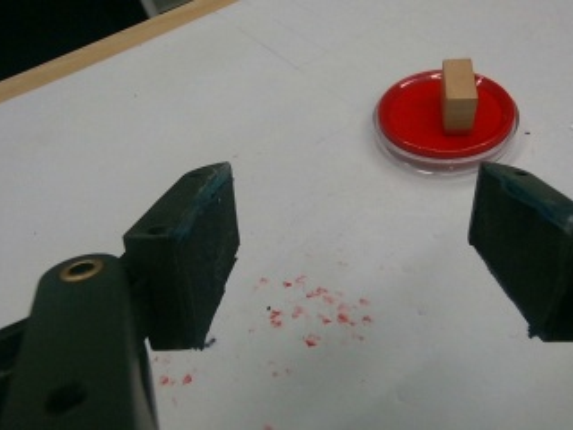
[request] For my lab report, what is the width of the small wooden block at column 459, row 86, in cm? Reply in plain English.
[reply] A grasp on the small wooden block at column 459, row 86 requires a jaw opening of about 1.6cm.
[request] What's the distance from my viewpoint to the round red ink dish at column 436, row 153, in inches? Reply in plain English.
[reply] In camera coordinates, the round red ink dish at column 436, row 153 has a depth of 7.9in.
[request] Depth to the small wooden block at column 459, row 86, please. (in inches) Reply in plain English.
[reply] Measured from the camera, the small wooden block at column 459, row 86 is 7.7in away.
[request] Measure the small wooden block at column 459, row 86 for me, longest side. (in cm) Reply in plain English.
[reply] Along its longest axis, the small wooden block at column 459, row 86 measures 4.0cm.
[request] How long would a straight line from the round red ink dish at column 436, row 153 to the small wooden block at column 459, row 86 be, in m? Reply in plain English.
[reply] Going straight from the round red ink dish at column 436, row 153 to the small wooden block at column 459, row 86 covers 0.035m.
